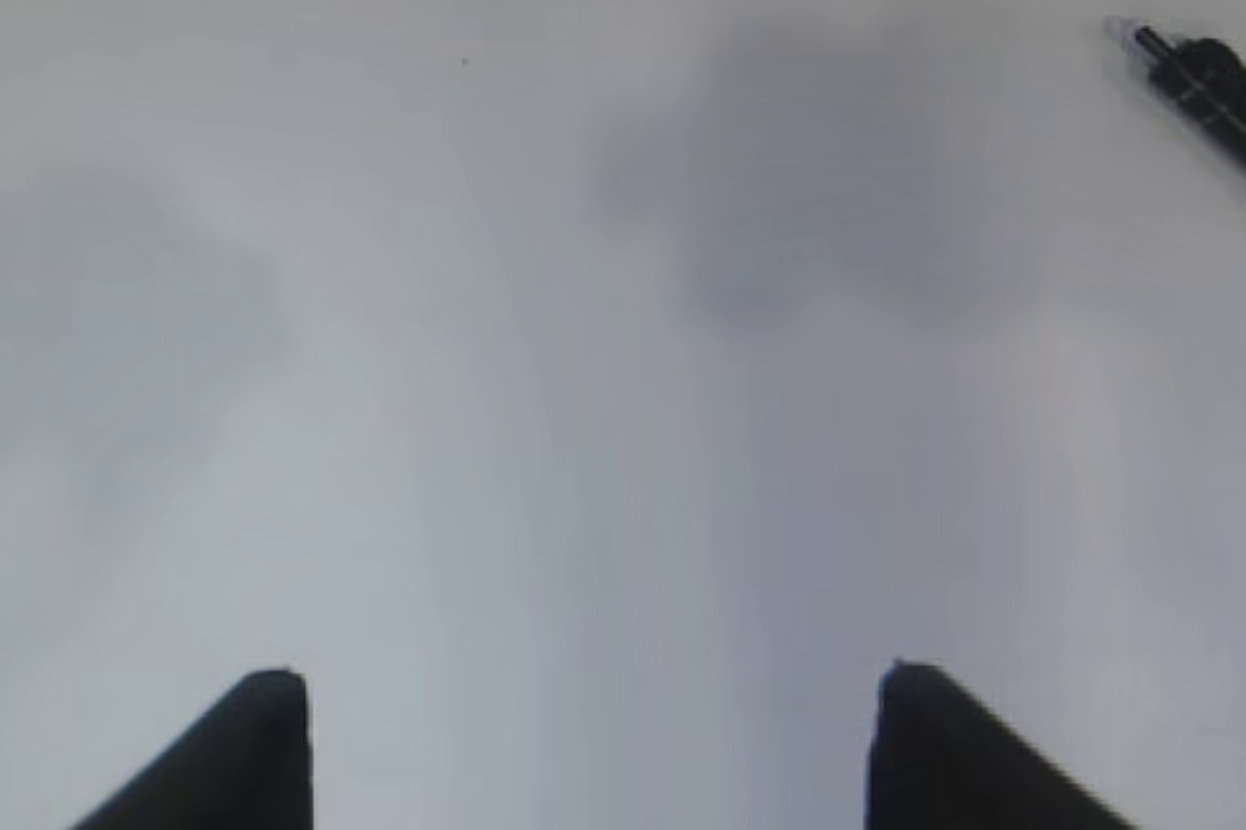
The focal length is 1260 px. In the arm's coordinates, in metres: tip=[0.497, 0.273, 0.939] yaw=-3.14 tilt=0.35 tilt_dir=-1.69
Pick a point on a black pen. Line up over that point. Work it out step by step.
Black pen: at (1201, 75)
Where the gripper would land: (545, 553)
Gap right in the picture ≈ 0.144 m
Gap up in the picture ≈ 0.108 m
Picture right, in the arm's axes = (cos(yaw), sin(yaw)) = (cos(-3.14), sin(-3.14)) = (-1.000, -0.002)
Picture up, in the arm's axes = (-sin(yaw), cos(yaw)) = (0.002, -1.000)
Move = gap right · picture right + gap up · picture up = 0.144 · (-1.000, -0.002) + 0.108 · (0.002, -1.000) = (-0.144, -0.108) m
Target = tip + move = (0.497, 0.273) + (-0.144, -0.108) = (0.353, 0.165) m
Distance to move = √((-0.144)² + (-0.108)²) = 0.180 m
Lined up before the move (within 0.02 m)? 0.180 ≥ 0.02, so no
